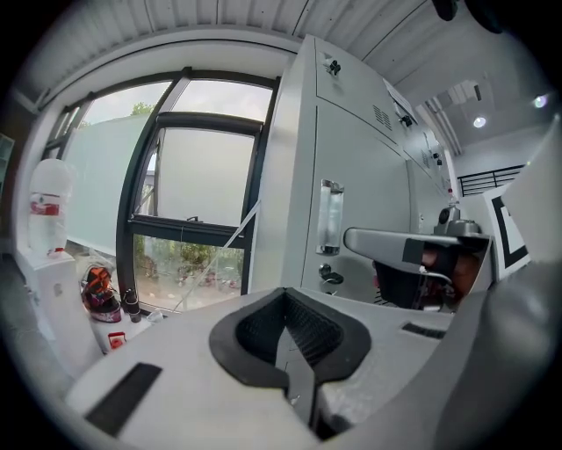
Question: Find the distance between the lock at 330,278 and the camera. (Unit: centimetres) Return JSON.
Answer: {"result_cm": 16.4}

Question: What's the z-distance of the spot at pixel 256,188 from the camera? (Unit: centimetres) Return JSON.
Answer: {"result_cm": 85.2}

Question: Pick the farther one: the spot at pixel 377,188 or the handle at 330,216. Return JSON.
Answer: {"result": "spot at pixel 377,188"}

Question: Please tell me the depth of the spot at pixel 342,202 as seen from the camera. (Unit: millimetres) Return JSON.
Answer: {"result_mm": 189}

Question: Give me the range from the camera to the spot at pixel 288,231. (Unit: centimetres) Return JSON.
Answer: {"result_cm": 16.6}

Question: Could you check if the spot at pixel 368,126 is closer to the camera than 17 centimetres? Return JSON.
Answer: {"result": false}

